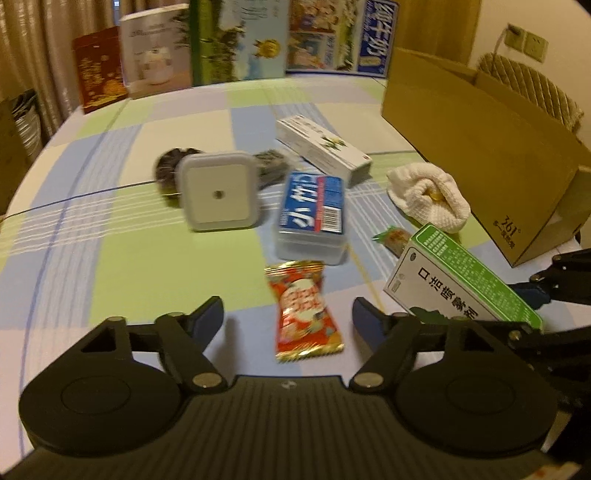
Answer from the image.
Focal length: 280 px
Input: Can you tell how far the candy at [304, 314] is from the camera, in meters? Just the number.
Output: 0.168
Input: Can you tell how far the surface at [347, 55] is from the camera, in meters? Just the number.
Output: 0.555
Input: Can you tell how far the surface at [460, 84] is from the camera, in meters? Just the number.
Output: 0.234
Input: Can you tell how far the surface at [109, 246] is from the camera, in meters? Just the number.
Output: 0.213
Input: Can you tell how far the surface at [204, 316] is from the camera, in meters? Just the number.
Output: 0.116
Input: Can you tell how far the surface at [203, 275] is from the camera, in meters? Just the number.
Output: 0.201
